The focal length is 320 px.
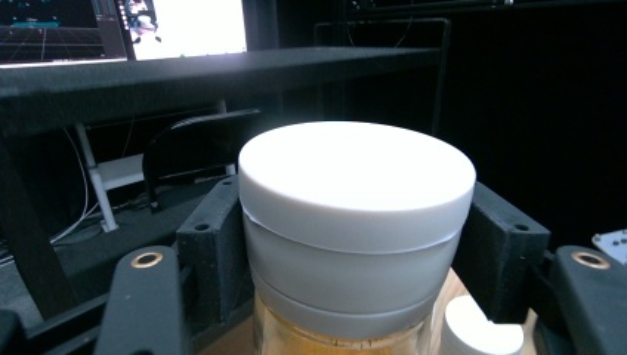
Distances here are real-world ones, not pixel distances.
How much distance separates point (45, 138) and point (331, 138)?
6.737ft

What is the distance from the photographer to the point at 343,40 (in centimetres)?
141.0

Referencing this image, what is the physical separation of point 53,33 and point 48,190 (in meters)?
0.789

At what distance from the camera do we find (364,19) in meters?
1.385

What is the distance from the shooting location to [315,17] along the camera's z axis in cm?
146.9

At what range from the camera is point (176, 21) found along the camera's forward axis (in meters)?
1.736

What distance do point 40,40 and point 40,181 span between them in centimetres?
69.6

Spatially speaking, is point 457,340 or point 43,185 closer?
point 457,340

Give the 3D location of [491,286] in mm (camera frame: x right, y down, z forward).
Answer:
(43, 26, 77)

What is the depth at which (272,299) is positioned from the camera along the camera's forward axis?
3.14 inches

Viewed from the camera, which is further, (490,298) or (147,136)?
(147,136)

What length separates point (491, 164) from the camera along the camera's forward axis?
114.3cm

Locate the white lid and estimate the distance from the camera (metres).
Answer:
(357, 194), 0.065 metres

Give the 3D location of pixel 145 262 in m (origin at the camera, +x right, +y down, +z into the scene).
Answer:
(-0.038, 0.019, 0.072)

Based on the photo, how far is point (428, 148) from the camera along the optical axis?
0.293 feet

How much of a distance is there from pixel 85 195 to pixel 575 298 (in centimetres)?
219.8

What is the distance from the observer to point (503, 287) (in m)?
0.075

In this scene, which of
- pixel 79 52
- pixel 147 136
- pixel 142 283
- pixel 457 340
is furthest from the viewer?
pixel 147 136
